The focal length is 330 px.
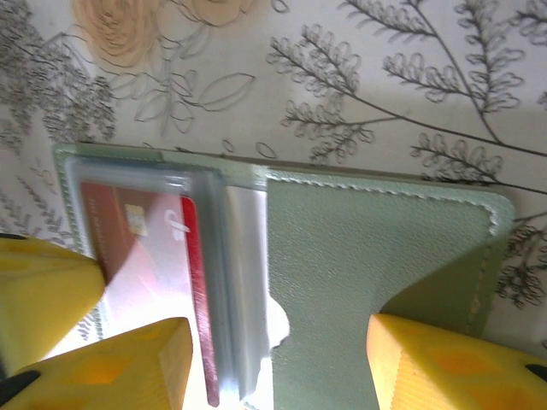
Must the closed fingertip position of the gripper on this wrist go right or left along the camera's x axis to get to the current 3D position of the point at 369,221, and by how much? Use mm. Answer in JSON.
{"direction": "right", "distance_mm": 23}

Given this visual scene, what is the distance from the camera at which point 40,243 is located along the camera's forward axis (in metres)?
0.135

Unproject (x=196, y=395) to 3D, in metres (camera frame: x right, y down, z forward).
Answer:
(-0.033, 0.078, 0.136)

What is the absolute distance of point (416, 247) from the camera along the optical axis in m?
0.083

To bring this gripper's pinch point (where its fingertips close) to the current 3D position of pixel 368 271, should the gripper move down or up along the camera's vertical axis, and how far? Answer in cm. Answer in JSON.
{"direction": "up", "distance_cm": 1.8}

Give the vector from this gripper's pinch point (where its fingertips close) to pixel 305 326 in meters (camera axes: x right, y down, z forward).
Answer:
(0.008, 0.003, 0.012)

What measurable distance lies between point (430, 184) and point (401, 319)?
0.035 m

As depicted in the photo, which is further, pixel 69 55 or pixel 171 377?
pixel 69 55

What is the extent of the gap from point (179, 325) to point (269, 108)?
0.203 ft

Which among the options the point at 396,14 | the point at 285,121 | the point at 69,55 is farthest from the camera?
the point at 69,55

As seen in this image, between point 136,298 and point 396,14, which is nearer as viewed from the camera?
point 396,14

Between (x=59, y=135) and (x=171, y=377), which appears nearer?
(x=171, y=377)

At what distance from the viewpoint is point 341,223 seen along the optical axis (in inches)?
3.52

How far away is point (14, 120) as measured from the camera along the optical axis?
153 millimetres

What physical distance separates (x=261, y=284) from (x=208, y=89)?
63 mm

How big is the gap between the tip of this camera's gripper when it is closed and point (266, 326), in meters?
0.021

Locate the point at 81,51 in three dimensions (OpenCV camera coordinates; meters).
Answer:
(-0.070, -0.055, 0.118)

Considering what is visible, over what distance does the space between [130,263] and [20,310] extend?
0.118ft

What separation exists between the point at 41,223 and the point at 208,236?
120 mm

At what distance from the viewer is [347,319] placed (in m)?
0.097

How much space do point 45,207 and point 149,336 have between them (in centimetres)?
12.5

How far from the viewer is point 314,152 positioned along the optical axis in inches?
3.55

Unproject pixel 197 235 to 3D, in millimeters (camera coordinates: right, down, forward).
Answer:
(-26, 10, 108)

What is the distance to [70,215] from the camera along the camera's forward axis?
0.516ft

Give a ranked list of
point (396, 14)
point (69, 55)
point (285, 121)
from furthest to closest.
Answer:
point (69, 55)
point (285, 121)
point (396, 14)

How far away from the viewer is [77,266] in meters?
0.121

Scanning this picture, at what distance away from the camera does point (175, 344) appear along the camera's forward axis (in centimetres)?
8.0
